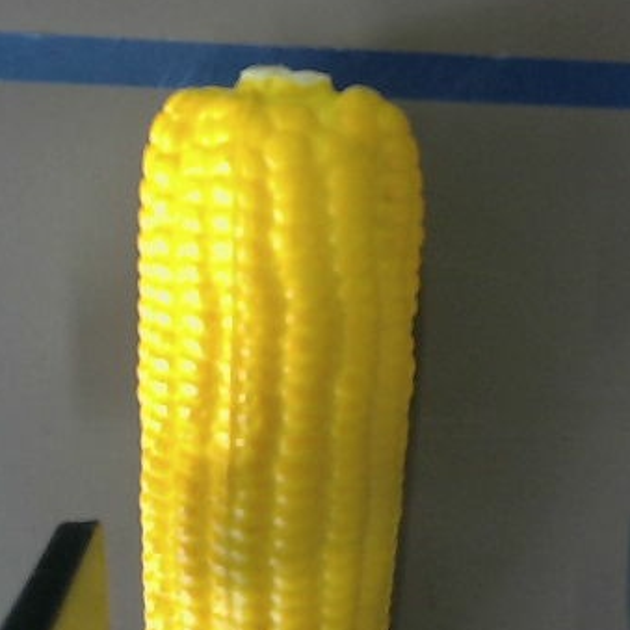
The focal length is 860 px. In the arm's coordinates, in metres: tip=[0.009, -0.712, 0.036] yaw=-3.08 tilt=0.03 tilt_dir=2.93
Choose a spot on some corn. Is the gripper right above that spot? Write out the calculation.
Corn: pixel (281, 207)
Spot straight below the gripper: (359, 538)
Error right in the image ≈ -0.014 m
Error up in the image ≈ 0.064 m
Image right, in the arm's axes = (cos(yaw), sin(yaw)) = (cos(-3.08), sin(-3.08)) = (-0.998, -0.062)
Image up, in the arm's axes = (-sin(yaw), cos(yaw)) = (0.062, -0.998)
Move = error right * image right + error up * image up = -0.014 * (-0.998, -0.062) + 0.064 * (0.062, -0.998) = (0.018, -0.063) m
New position = tip + move = (0.009, -0.712) + (0.018, -0.063) = (0.027, -0.775) m
Length of the move = sqrt(0.018^2 + (-0.063)^2) = 0.066 m
Lined up (within 0.02 m)? 0.066 >= 0.02, so no
